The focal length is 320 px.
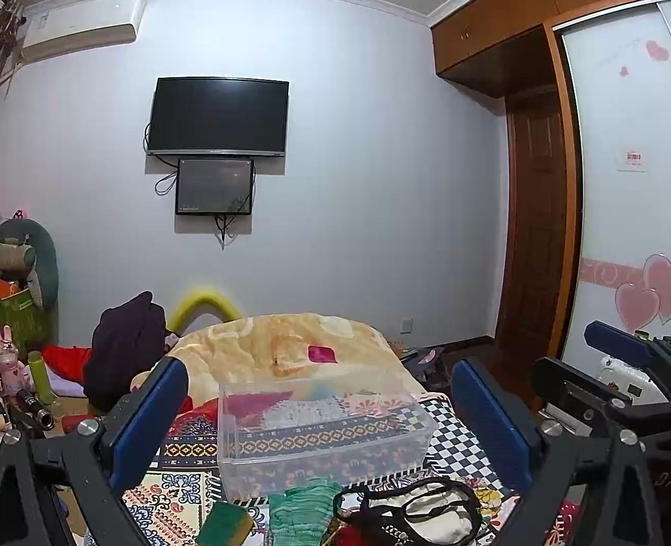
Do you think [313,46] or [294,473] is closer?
[294,473]

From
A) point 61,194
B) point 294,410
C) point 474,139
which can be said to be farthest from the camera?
point 474,139

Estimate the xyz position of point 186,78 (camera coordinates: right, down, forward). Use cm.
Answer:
(-76.6, -101.3, 130.2)

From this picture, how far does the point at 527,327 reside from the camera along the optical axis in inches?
79.19

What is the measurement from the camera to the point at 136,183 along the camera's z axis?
1.376 metres

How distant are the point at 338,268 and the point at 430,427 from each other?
5.010 feet

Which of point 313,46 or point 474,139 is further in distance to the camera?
point 474,139

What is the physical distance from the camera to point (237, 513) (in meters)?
0.237

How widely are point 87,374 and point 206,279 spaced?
951 millimetres

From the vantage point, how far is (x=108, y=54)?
1140mm

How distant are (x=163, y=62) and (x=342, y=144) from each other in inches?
45.71

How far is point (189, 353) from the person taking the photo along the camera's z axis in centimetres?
84.9

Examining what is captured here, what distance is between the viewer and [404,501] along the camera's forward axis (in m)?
0.267

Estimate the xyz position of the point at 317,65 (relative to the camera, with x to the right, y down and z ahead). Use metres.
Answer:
(-0.091, -1.225, 1.597)

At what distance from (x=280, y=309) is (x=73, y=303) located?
4.007 ft

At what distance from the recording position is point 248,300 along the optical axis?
5.556 feet

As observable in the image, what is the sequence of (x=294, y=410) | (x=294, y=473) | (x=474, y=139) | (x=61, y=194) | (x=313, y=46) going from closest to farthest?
(x=294, y=473), (x=294, y=410), (x=61, y=194), (x=313, y=46), (x=474, y=139)

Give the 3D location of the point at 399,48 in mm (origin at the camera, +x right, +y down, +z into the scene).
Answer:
(458, -1524, 1756)

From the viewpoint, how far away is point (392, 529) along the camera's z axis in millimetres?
205

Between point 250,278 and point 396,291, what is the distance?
36.07 inches

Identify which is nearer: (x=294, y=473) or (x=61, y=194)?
(x=294, y=473)

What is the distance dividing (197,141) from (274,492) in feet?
5.100

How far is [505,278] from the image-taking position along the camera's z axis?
7.419 ft
